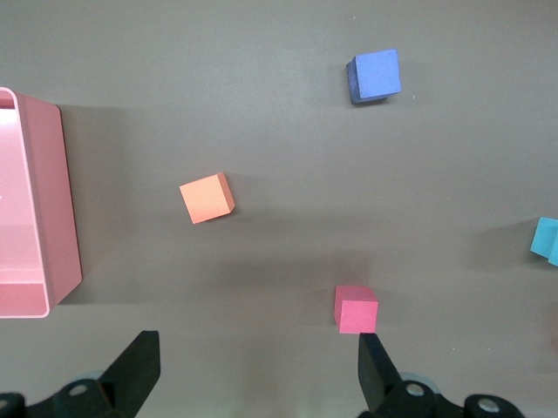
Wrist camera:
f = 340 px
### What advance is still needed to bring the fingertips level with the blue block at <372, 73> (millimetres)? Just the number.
324

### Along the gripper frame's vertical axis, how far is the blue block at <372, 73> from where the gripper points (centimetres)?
up by 22.8

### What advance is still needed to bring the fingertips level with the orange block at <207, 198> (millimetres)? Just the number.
341

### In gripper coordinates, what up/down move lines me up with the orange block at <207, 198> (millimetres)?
up by 54

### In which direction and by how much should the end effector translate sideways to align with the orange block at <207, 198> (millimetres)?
left by 99

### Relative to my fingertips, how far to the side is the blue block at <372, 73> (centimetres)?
right by 13.6

